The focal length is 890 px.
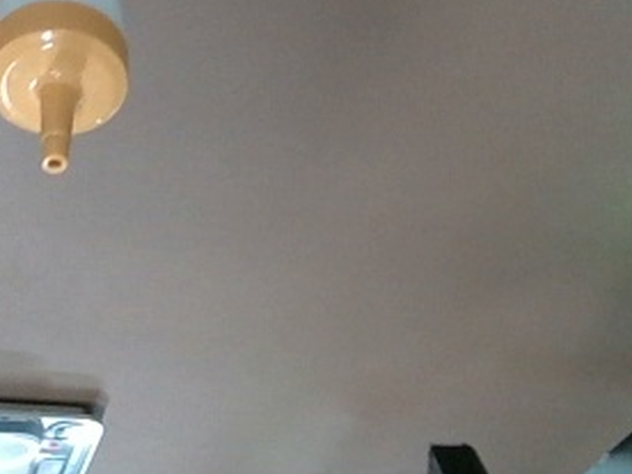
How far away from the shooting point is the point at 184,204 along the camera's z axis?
2.057ft

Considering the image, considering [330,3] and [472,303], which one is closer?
[330,3]

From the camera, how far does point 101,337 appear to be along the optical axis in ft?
2.41

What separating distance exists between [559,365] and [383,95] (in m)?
0.44

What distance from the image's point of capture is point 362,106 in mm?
585

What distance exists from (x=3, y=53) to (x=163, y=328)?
1.484 ft

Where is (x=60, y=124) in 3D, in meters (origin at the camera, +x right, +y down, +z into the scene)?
(-0.097, -0.042, 0.326)

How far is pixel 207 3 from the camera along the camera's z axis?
49.6cm

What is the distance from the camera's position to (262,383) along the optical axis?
2.749 feet

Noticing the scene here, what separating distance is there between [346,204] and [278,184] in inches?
2.36

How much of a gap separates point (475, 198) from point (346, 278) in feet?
0.41

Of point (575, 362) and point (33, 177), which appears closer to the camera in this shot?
point (33, 177)

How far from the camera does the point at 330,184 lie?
63.9 centimetres

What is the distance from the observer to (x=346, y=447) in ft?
3.19

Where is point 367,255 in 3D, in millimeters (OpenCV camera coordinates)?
(39, 13, 713)

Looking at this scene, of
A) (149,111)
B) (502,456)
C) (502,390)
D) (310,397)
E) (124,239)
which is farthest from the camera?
(502,456)

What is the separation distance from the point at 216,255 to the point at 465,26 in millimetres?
257

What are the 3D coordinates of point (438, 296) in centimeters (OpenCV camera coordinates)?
(10.2, 4.8, 77.9)

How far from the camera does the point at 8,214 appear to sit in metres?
0.60

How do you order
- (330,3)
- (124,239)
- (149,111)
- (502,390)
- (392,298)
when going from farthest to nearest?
(502,390)
(392,298)
(124,239)
(149,111)
(330,3)

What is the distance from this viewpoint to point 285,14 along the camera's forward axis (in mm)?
514

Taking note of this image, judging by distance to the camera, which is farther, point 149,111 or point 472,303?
point 472,303

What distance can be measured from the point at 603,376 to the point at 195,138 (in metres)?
0.56
